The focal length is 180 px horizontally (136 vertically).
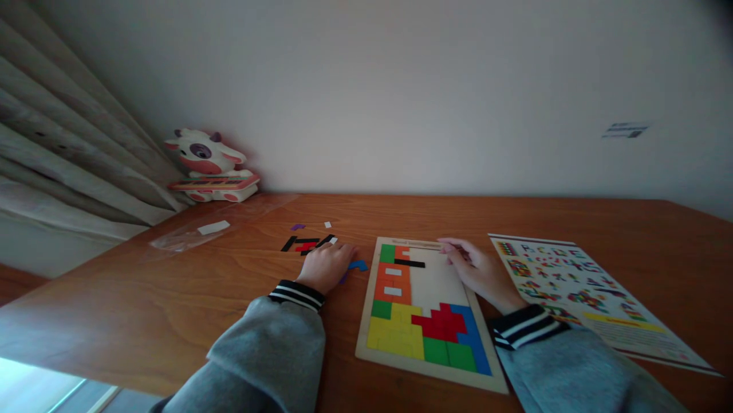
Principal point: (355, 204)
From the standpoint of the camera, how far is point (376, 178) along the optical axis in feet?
3.187

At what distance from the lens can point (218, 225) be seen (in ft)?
1.706

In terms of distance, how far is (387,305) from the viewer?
0.287 meters

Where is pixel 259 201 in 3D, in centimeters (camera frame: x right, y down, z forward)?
(-35.4, -1.4, 65.4)

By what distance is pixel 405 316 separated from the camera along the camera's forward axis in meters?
0.272

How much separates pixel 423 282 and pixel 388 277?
62 mm

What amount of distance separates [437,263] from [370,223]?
0.653 ft

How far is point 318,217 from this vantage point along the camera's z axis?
0.527 metres

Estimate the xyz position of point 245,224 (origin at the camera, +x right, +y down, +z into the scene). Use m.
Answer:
(-0.321, 0.080, 0.520)

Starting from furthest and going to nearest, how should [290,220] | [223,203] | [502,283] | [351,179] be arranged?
[351,179]
[223,203]
[290,220]
[502,283]

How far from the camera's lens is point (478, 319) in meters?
0.262

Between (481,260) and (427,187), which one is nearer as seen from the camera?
(481,260)

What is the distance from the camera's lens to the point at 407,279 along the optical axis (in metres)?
0.327

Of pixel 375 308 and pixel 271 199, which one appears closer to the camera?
pixel 375 308

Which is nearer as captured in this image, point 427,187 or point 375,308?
point 375,308

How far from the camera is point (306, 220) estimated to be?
0.519 metres

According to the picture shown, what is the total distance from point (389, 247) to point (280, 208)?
0.393 meters

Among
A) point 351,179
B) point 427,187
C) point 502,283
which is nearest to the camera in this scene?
point 502,283

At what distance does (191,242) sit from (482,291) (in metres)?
0.654

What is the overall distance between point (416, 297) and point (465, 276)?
0.092m

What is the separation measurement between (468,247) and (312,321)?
289 millimetres

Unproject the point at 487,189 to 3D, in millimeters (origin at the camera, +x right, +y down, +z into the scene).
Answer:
(835, -123, 1117)

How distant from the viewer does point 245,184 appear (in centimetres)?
61.5
